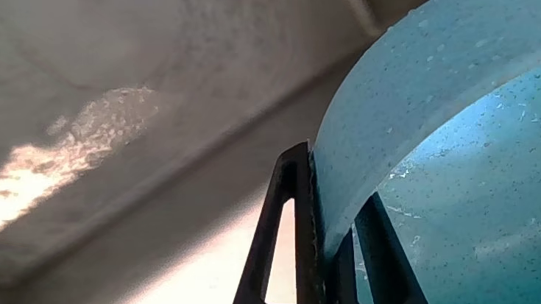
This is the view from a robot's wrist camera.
Is the spot at x=467, y=245 nearer the camera than the spot at x=9, y=78 is? Yep
How far is the spot at x=170, y=130 from where the picture was taken? No need to be exact. Write numbers in words. Four hundred eighty millimetres
Is the spot at x=105, y=69 less than 700 millimetres away from where the picture was taken? Yep
Is the spot at x=525, y=213 nearer to the point the photo was taken from than the spot at x=34, y=303? Yep
Can you estimate how far the spot at x=414, y=188 is from the spot at x=34, y=303? No need to be exact. Write numbers in words. Three hundred thirty-nine millimetres
how far away is the spot at x=414, y=188 from the camera in this shot
No need to be exact. Write numbers in words. One hundred seventy-four millimetres
